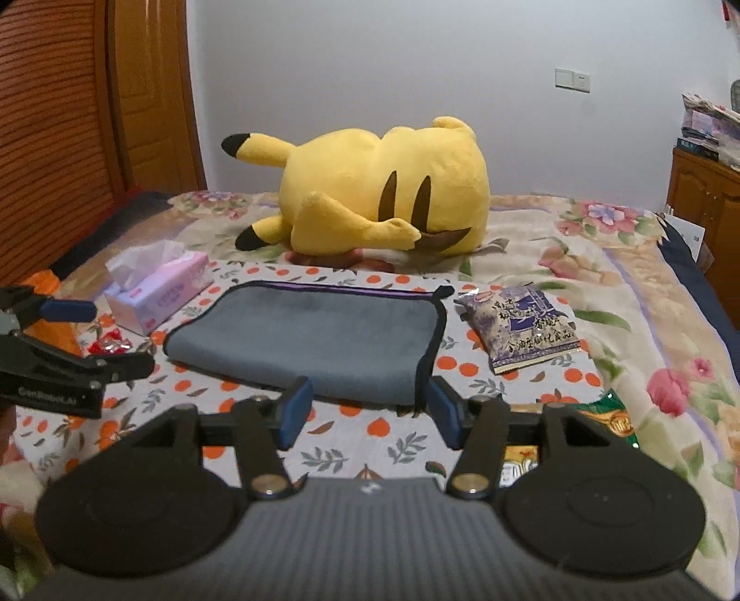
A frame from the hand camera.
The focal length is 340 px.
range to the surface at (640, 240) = 603 millimetres.
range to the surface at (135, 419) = 274 millimetres.
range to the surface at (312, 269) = 529 millimetres.
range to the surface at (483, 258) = 569 millimetres.
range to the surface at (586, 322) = 397 millimetres.
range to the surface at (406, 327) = 378 millimetres.
